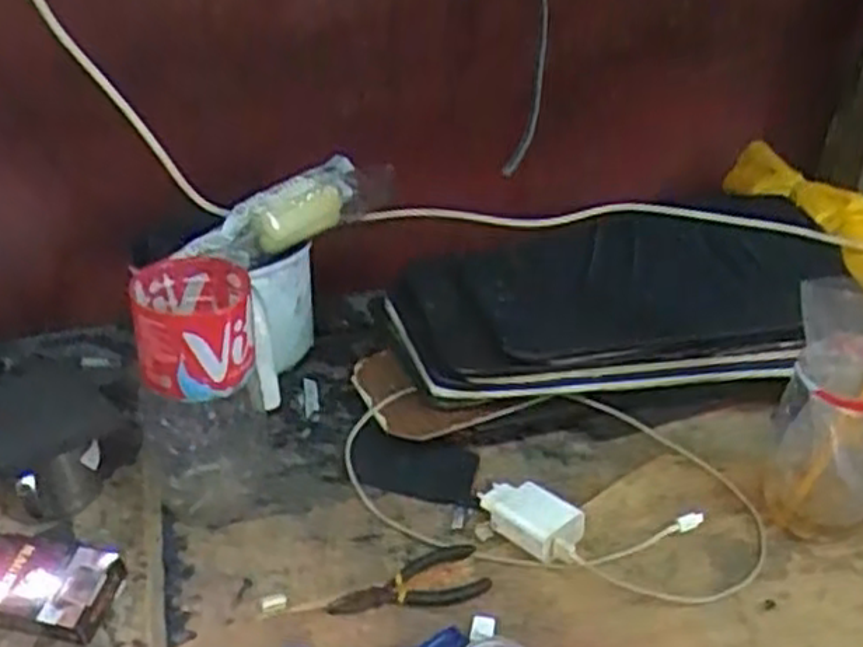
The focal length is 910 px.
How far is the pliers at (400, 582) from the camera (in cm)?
66.7
